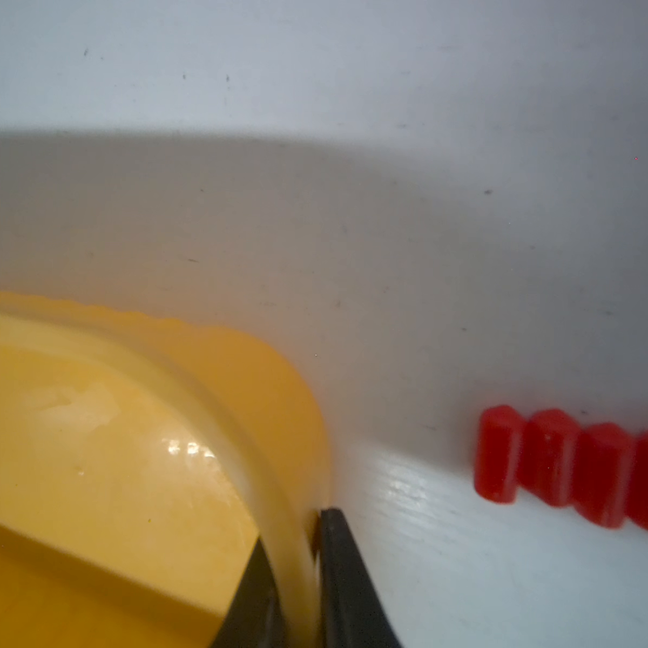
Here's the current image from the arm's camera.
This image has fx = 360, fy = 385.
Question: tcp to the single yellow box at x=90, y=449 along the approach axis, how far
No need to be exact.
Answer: 6 centimeters

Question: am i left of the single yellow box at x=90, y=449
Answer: no

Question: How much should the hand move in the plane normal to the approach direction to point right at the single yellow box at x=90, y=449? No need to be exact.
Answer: left 9 centimeters / down 3 centimeters

